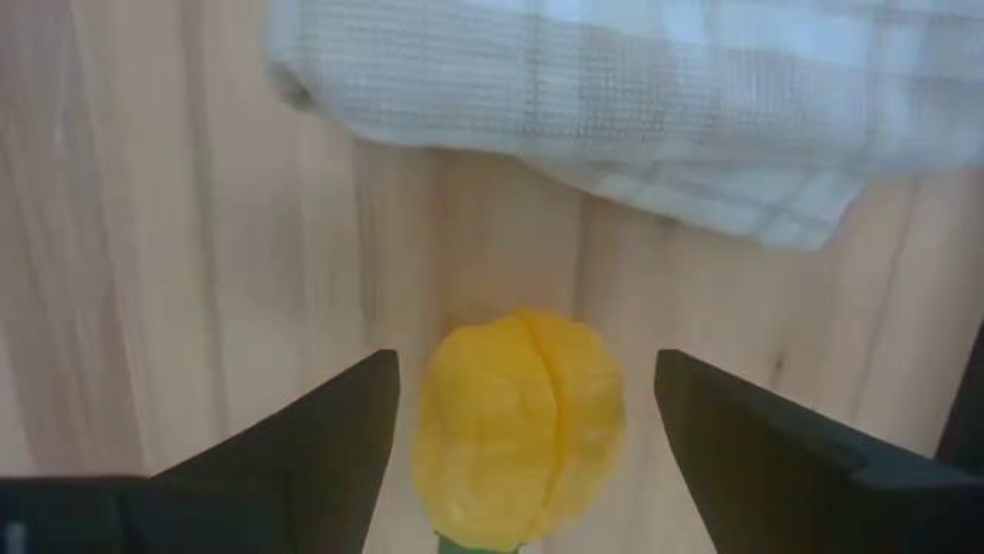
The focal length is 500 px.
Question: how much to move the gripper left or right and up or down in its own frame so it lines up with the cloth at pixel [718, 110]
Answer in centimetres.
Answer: The gripper should go 3.5 cm right and 5.3 cm up.

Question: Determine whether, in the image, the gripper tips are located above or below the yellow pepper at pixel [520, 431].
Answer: In the image, the gripper tips are above the yellow pepper at pixel [520, 431].

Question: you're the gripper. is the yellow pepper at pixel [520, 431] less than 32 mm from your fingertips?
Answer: Yes.

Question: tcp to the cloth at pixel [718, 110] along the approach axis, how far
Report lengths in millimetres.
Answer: Around 9 mm to go.

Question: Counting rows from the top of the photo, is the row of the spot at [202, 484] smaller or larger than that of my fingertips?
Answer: The row number is larger for the spot at [202, 484].

